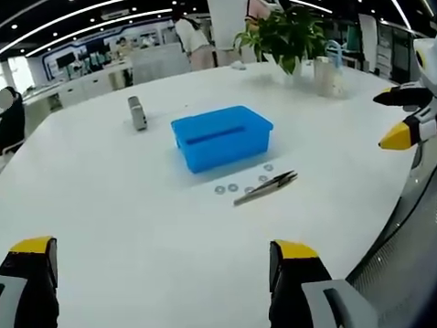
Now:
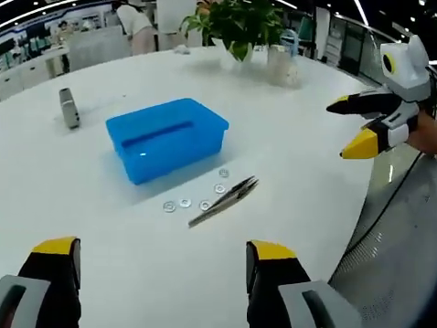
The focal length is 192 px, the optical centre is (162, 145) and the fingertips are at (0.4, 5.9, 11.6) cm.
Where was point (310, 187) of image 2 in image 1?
[345, 184]
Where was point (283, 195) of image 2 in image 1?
[319, 189]
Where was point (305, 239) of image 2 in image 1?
[337, 230]
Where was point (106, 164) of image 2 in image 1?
[169, 159]
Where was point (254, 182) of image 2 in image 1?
[293, 175]
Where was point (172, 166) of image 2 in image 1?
[225, 160]
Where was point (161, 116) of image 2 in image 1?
[218, 121]
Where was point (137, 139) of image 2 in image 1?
[198, 139]
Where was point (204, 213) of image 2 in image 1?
[248, 196]
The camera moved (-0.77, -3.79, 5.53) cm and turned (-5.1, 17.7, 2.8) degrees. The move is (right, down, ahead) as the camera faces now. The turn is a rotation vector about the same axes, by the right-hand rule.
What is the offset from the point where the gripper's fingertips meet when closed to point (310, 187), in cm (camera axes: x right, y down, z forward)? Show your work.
Match in image 1: (345, 184)
Lens distortion: too large to triangulate
Estimated depth ~ 23.0 cm
Right of the camera ~ 23.0 cm
Down from the camera ~ 6.7 cm
Offset = (right, down, depth) - fingertips = (23.0, 6.7, 23.0) - (0.4, 5.9, 11.6) = (22.6, 0.8, 11.4) cm
If I closed now, would that point be between the fingertips? no
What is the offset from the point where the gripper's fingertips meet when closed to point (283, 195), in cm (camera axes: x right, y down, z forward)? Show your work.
Match in image 1: (319, 189)
Lens distortion: too large to triangulate
Estimated depth ~ 22.9 cm
Right of the camera ~ 17.3 cm
Down from the camera ~ 7.3 cm
Offset = (right, down, depth) - fingertips = (17.3, 7.3, 22.9) - (0.4, 5.9, 11.6) = (16.9, 1.4, 11.3) cm
If I closed now, would that point be between the fingertips? no
